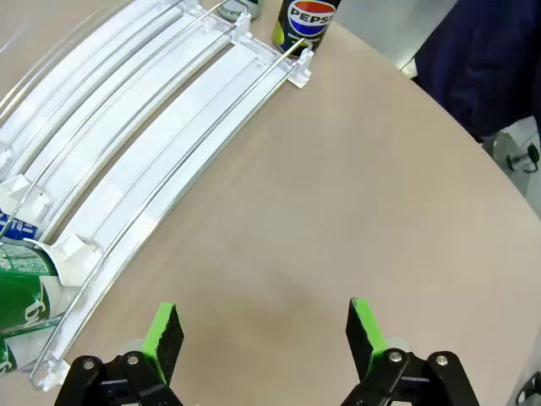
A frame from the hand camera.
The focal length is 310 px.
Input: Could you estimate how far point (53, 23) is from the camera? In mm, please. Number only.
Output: 265
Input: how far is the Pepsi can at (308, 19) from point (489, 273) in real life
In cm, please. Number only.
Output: 33.8
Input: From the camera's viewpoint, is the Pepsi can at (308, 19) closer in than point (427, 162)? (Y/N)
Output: Y.
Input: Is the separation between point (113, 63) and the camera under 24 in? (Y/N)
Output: Y.
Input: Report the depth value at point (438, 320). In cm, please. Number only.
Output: 27.1
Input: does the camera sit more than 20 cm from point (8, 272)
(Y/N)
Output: N.
